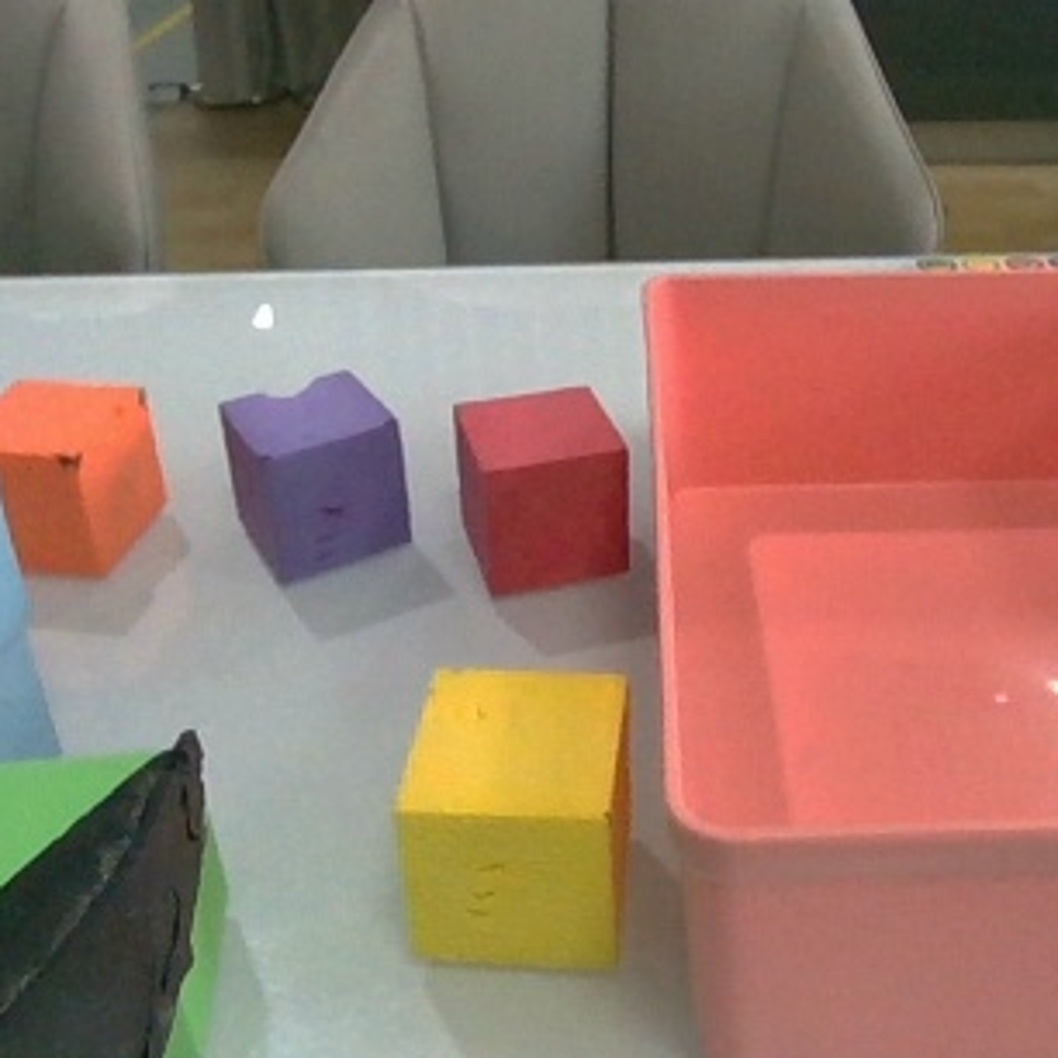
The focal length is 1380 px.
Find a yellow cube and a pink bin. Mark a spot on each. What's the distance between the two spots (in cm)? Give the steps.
Yellow cube: pixel (516, 769), depth ≈ 38.8 cm
Pink bin: pixel (1045, 582), depth ≈ 56.4 cm
Difference across the image ≈ 20.8 cm
Depth difference = 56.4 − 38.8 = 17.6 cm
Straight-line distance = √(difference across the image² + depth difference²) = √(20.8² + 17.6²) = 27.2 cm
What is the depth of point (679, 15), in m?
1.026
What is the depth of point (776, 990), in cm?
33.9
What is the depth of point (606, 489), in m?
0.554
